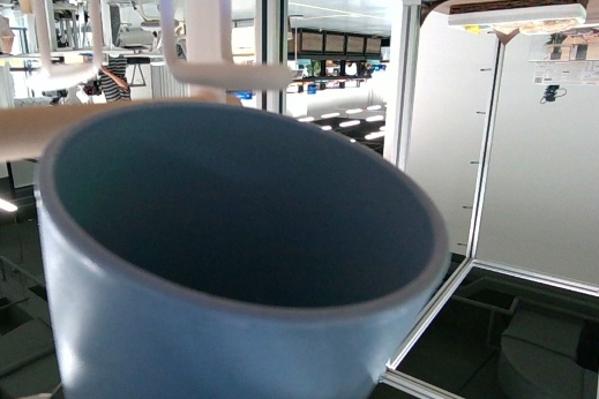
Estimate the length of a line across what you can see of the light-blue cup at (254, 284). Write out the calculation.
Real size ~ 6.9 cm
Edges: (47, 284), (435, 284)
Size in pixels = 435 - 47 = 388 px
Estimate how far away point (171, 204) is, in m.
0.124
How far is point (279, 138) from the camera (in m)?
0.121
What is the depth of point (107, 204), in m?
0.109
